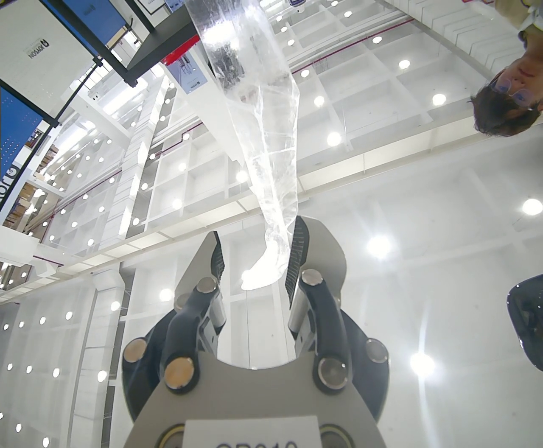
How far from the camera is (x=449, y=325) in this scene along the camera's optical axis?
2376 mm

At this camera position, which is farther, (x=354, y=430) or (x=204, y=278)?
(x=204, y=278)

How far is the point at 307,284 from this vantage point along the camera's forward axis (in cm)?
8.3

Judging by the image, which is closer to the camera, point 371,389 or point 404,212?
point 371,389

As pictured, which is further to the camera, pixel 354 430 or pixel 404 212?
pixel 404 212

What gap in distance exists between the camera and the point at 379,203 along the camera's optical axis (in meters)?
3.132

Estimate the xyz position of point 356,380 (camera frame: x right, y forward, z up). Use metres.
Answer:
(0.029, 0.063, -0.048)

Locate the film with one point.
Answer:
(254, 126)

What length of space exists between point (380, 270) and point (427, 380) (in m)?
1.353

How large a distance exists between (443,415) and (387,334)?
3.386 feet

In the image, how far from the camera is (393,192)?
3.122m

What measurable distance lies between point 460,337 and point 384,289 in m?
0.981

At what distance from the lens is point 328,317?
0.073 m

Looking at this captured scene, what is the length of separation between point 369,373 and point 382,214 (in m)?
3.465

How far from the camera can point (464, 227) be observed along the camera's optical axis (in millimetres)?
2671

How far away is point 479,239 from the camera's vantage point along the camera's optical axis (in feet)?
8.420

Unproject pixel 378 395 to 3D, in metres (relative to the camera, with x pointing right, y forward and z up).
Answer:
(0.035, 0.061, -0.052)

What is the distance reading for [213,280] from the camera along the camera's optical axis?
9.1 centimetres
